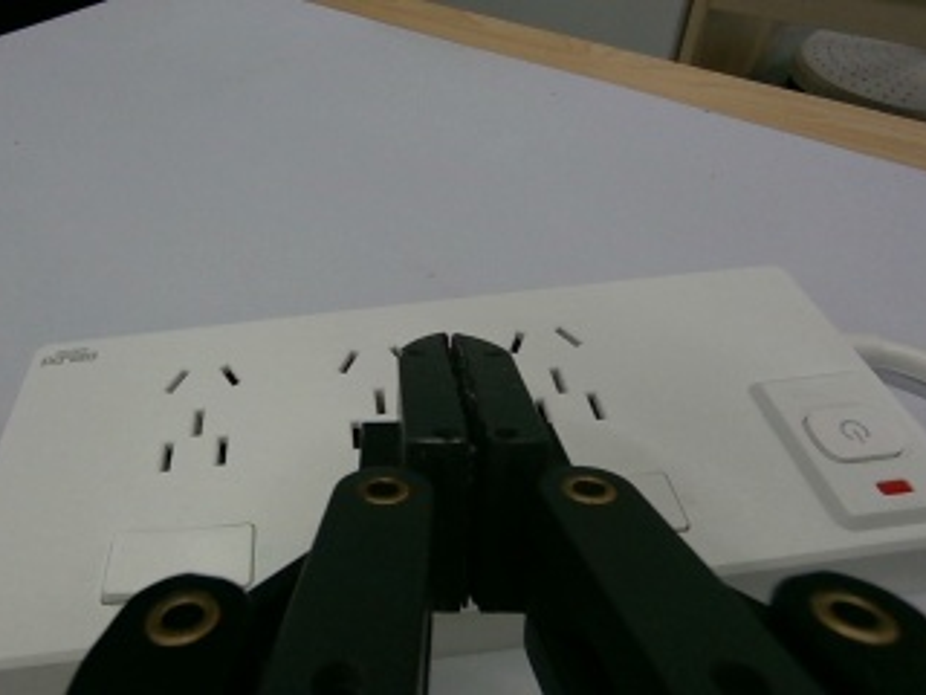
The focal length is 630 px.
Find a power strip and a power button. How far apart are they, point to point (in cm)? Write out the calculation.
Power strip: at (177, 453), depth ≈ 14.3 cm
Power button: at (855, 432), depth ≈ 13.5 cm
Offset in the image plane ≈ 14.9 cm
Depth offset = 14.3 − 13.5 = 0.8 cm
Total distance = √(offset in the image plane² + depth offset²) = √(14.9² + 0.8²) = 14.9 cm
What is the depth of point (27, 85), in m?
0.352
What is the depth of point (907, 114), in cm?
127.5
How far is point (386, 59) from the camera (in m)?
0.350
